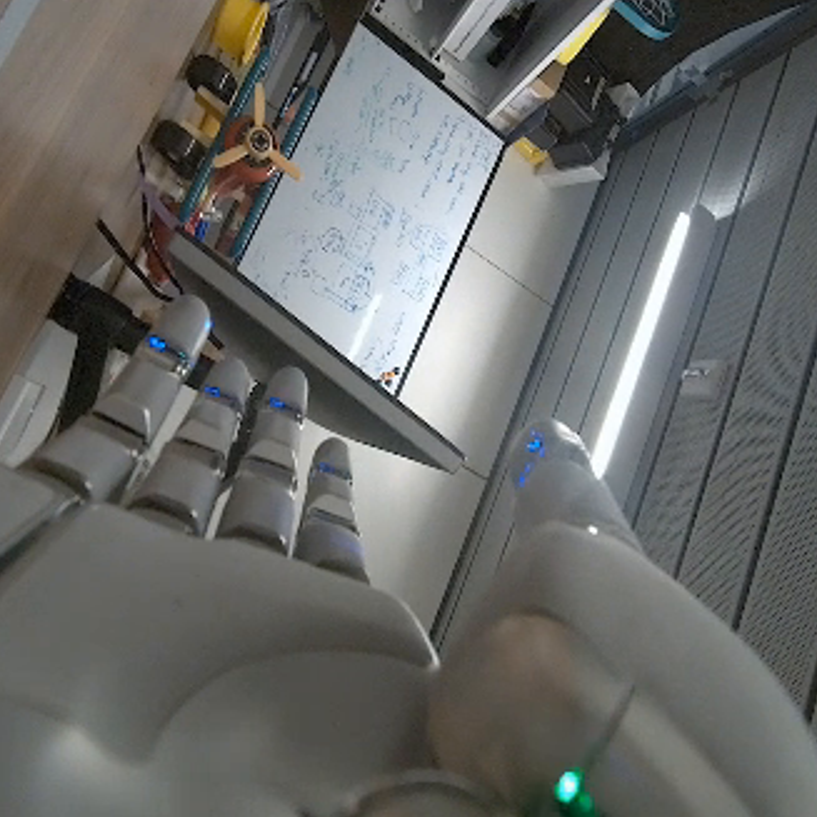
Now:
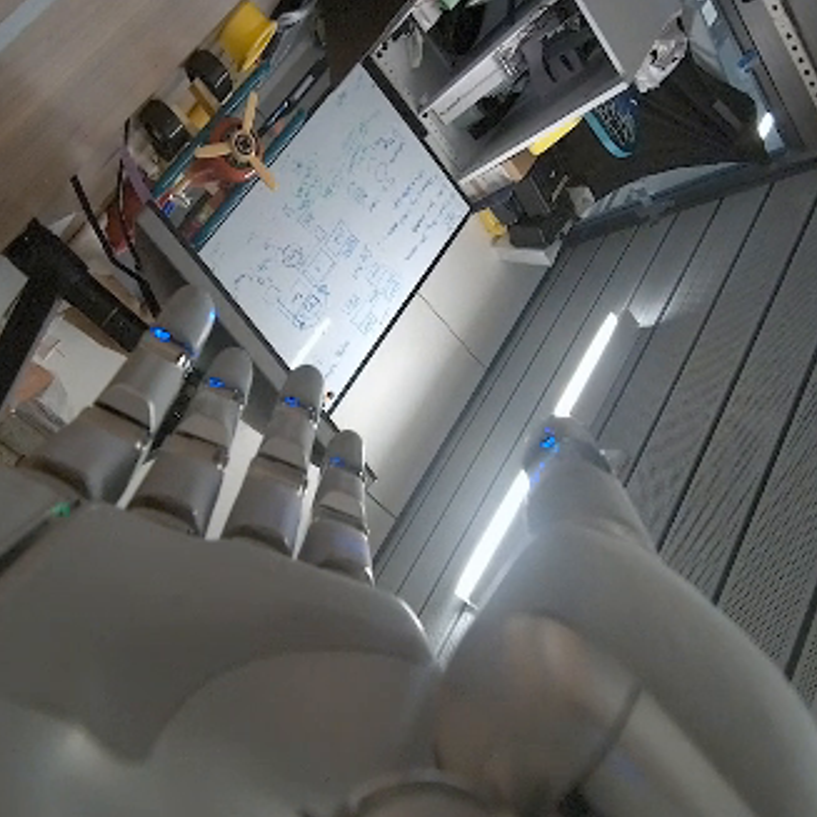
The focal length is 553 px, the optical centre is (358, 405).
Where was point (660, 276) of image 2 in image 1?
[731, 156]
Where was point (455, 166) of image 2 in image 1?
[480, 101]
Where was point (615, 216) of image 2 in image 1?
[666, 105]
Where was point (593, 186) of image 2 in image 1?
[635, 80]
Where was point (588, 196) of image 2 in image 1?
[631, 92]
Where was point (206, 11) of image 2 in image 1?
[190, 10]
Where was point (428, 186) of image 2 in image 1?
[456, 131]
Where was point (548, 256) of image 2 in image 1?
[598, 169]
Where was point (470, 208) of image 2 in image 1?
[505, 141]
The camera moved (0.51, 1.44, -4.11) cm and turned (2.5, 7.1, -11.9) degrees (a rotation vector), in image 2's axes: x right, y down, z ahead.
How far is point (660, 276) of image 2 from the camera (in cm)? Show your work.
Match in image 1: (731, 156)
Lens distortion: small, but non-square pixels can throw off triangulation
Estimated depth ~ 233.2 cm
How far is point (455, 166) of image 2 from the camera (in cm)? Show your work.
Match in image 1: (480, 101)
Lens distortion: small, but non-square pixels can throw off triangulation
Estimated depth ~ 239.5 cm
